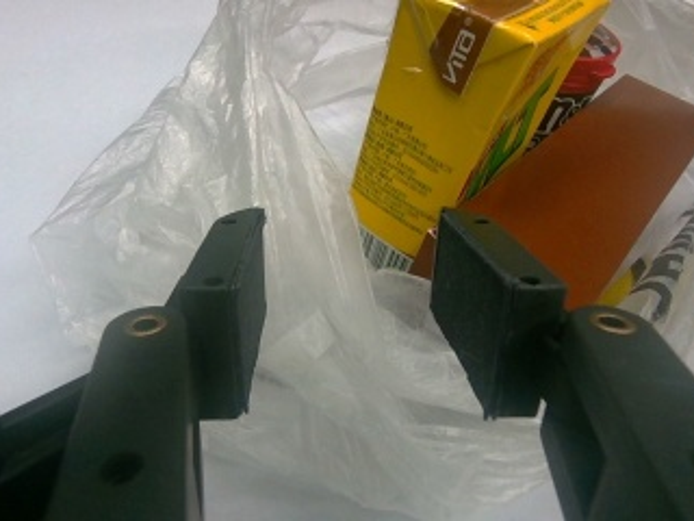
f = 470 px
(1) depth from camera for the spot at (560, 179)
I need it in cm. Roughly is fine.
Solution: That's 18 centimeters.
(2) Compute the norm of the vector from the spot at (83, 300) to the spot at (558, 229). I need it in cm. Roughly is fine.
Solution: 16 centimeters
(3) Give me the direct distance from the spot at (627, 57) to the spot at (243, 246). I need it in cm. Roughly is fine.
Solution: About 29 centimeters, straight-line.
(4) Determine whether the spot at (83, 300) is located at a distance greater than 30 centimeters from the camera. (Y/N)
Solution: N
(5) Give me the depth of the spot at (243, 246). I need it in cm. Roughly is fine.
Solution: 9 centimeters from the camera.
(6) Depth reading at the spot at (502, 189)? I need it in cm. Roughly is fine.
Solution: 17 centimeters, roughly.
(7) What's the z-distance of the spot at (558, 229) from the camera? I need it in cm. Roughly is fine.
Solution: Roughly 16 centimeters from the viewpoint.
